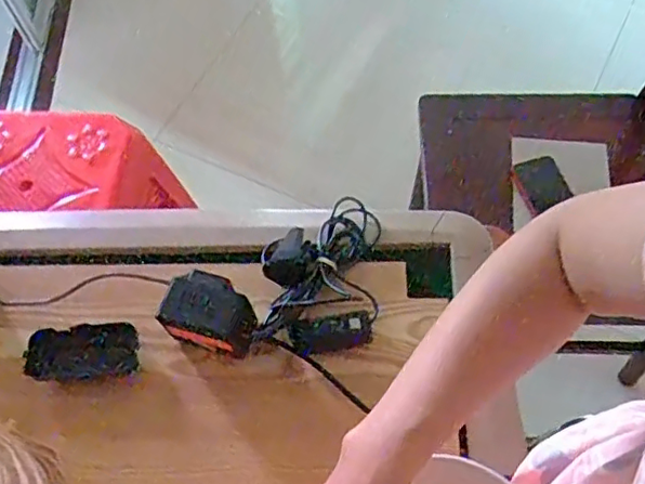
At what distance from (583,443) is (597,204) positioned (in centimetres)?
21.3

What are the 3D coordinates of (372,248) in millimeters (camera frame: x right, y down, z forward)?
(53, 7, 679)

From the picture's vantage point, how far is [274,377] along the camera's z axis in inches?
24.14

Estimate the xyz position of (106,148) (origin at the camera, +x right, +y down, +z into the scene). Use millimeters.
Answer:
(-336, -144, 1019)

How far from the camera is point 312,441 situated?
583mm

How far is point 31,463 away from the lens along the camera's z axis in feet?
1.873

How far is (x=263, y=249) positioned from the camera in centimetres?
69.6

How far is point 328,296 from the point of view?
2.099 ft

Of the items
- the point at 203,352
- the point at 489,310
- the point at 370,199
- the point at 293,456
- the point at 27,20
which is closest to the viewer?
the point at 489,310

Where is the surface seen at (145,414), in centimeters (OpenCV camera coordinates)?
(-17.3, 16.8, 62.4)

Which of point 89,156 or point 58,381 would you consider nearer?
point 58,381

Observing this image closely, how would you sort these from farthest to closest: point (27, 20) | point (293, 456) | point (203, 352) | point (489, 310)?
point (27, 20) > point (203, 352) > point (293, 456) > point (489, 310)

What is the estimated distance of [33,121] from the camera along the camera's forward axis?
1054 millimetres

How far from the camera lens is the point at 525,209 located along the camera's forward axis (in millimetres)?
1065

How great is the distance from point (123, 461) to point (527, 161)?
771 millimetres

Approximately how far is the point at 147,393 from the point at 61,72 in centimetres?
166.4

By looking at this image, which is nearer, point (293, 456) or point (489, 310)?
point (489, 310)

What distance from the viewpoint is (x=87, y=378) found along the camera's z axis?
63.6 centimetres

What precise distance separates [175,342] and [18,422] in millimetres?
165

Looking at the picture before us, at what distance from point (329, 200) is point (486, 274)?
114.7 centimetres

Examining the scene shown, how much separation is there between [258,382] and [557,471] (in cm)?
27.6

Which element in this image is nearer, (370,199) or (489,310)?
(489,310)

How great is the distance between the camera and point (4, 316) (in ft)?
2.203
